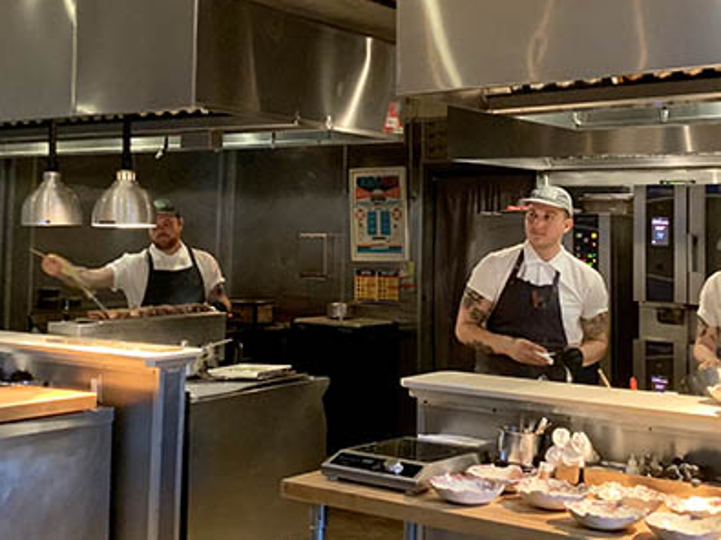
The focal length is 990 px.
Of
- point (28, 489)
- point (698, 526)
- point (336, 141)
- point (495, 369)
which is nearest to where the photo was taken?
point (698, 526)

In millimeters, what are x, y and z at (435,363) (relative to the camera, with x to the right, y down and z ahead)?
(556, 699, 7354)

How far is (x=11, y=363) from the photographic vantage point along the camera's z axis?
14.5ft

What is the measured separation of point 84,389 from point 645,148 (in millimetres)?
3402

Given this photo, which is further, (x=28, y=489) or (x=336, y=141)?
(x=336, y=141)

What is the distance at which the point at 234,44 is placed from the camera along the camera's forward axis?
3.86 m

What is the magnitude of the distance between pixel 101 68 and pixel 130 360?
1.19 m

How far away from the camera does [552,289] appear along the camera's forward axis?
4.87 metres

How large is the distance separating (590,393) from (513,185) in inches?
146

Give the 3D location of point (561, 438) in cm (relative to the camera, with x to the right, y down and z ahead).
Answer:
(65, 55, 322)

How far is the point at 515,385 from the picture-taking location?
357 centimetres

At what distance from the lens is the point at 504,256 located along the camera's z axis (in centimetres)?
501

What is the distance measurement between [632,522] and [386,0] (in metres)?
2.25

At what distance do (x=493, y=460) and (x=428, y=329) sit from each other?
3.99 m

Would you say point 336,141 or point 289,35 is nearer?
point 289,35

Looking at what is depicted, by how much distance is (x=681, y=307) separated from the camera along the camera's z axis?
5790mm

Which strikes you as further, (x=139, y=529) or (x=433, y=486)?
(x=139, y=529)

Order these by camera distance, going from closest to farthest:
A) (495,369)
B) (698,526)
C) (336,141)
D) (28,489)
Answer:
(698,526)
(28,489)
(495,369)
(336,141)

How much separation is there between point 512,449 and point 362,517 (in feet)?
9.90

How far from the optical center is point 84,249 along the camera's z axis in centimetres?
841

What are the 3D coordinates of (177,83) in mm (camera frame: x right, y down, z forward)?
(-691, -708, 3762)

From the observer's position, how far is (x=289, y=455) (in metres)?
4.79

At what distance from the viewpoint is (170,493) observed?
159 inches
